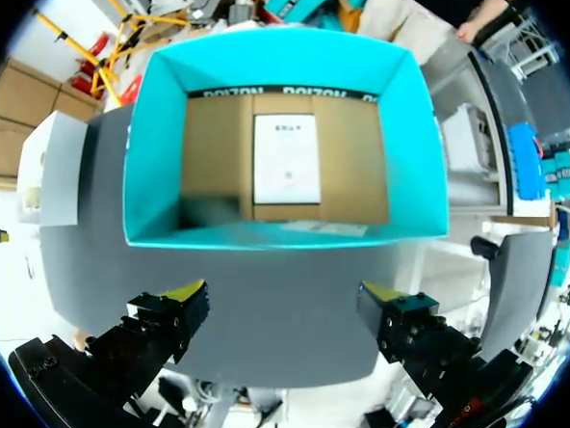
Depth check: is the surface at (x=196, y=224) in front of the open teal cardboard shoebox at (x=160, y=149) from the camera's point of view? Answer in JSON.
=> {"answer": false}
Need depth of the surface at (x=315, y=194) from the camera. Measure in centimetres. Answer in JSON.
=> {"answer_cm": 34.5}
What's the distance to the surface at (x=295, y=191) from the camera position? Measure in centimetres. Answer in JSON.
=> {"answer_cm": 34.5}
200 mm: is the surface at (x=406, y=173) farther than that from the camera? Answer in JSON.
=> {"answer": true}
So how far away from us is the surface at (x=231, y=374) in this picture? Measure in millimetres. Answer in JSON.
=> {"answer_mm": 353}
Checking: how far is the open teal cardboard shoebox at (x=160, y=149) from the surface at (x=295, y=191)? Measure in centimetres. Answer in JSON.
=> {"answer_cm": 23.4}
